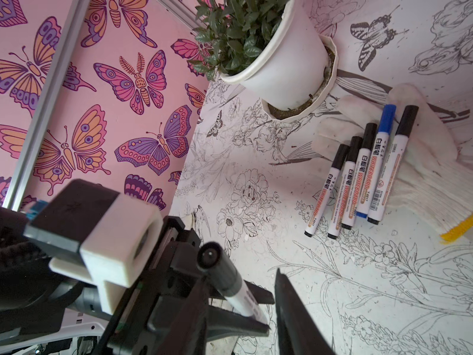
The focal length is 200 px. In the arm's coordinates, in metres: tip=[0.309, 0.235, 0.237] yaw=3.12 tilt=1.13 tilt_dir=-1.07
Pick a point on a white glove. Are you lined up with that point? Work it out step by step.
White glove: at (442, 184)
Going straight down, the gripper lands at: (380, 281)
Offset right in the picture ≈ 0.082 m
Offset up in the picture ≈ 0.088 m
Picture right, in the arm's axes = (cos(yaw), sin(yaw)) = (cos(3.12), sin(3.12)) = (-1.000, 0.022)
Picture up, in the arm's axes = (-sin(yaw), cos(yaw)) = (-0.022, -1.000)
Move = offset right × picture right + offset up × picture up = 0.082 × (-1.000, 0.022) + 0.088 × (-0.022, -1.000) = (-0.084, -0.086) m
Goal = tip + move = (0.309, 0.235) + (-0.084, -0.086) = (0.225, 0.149) m
Length of the move = √((-0.084)² + (-0.086)²) = 0.120 m
Lined up (within 0.02 m)? 0.120 ≥ 0.02, so no
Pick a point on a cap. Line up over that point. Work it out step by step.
Cap: at (223, 269)
Going straight down, the gripper lands at: (380, 281)
Offset right in the picture ≈ -0.002 m
Offset up in the picture ≈ 0.007 m
Picture right, in the arm's axes = (cos(yaw), sin(yaw)) = (cos(3.12), sin(3.12)) = (-1.000, 0.022)
Picture up, in the arm's axes = (-sin(yaw), cos(yaw)) = (-0.022, -1.000)
Move = offset right × picture right + offset up × picture up = -0.002 × (-1.000, 0.022) + 0.007 × (-0.022, -1.000) = (0.002, -0.007) m
Goal = tip + move = (0.309, 0.235) + (0.002, -0.007) = (0.311, 0.228) m
Length of the move = √(0.002² + (-0.007)²) = 0.007 m
Lined up already (within 0.02 m)? 0.007 < 0.02, so yes
